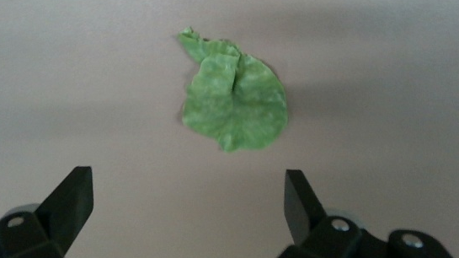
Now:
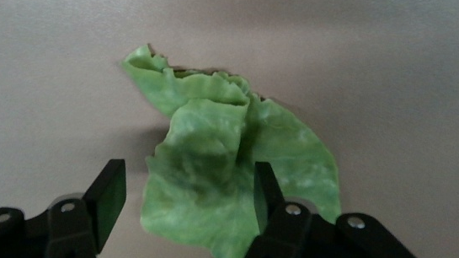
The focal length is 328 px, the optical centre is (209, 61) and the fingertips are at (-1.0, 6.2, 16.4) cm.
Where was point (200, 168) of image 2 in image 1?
[214, 88]
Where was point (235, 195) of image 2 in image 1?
[232, 104]
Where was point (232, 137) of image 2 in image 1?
[231, 72]
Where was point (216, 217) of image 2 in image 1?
[222, 116]
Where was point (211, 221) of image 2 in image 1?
[219, 118]
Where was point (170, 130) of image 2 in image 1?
[200, 69]
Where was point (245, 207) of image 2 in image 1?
[237, 111]
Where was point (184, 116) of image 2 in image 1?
[207, 62]
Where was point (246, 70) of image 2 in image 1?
[239, 40]
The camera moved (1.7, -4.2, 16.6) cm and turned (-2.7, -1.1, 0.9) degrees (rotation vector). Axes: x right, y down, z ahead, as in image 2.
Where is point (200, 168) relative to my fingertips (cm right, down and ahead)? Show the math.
Match in image 1: (214, 88)
Lens distortion: small
Without the rotation = (214, 88) rotated by (2.7, 1.1, -0.9) degrees = (221, 72)
Parallax in y = 72 - 168 = -96 px
Pixels from centre = 72 - 61 = 11 px
Depth = (focal length * move down - pixels from centre * move ahead) / parallax = (328 * (-4.2) - 11 * 16.6) / (-96) = (-1377.6 - 182.6) / (-96) = -1560.2 / (-96) = 16.3 cm
Right of the camera = (x - centre x) * depth / focal length = (200 - 209) * 16.3 / 328 = -0.4 cm
Down from the camera = (y - centre y) * depth / focal length = (168 - 61) * 16.3 / 328 = 5.3 cm
From the fingertips = (right, down, depth) - fingertips = (-0.4, 5.3, 16.3) - (-1.0, 6.2, 16.4) = (0.6, -0.9, -0.1) cm
Is that point where the fingertips would close? yes
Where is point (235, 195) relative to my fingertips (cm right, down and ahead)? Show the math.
Match in image 1: (232, 104)
Lens distortion: small
Without the rotation = (232, 104) rotated by (2.7, 1.1, -0.9) degrees = (239, 88)
Parallax in y = 88 - 195 = -107 px
Pixels from centre = 88 - 61 = 27 px
Depth = (focal length * move down - pixels from centre * move ahead) / parallax = (328 * (-4.2) - 27 * 16.6) / (-107) = (-1377.6 - 448.2) / (-107) = -1825.8 / (-107) = 17.1 cm
Right of the camera = (x - centre x) * depth / focal length = (235 - 209) * 17.1 / 328 = 1.4 cm
Down from the camera = (y - centre y) * depth / focal length = (195 - 61) * 17.1 / 328 = 7.0 cm
From the fingertips = (right, down, depth) - fingertips = (1.4, 7.0, 17.1) - (-1.0, 6.2, 16.4) = (2.4, 0.8, 0.7) cm
Is that point where the fingertips would close? maybe
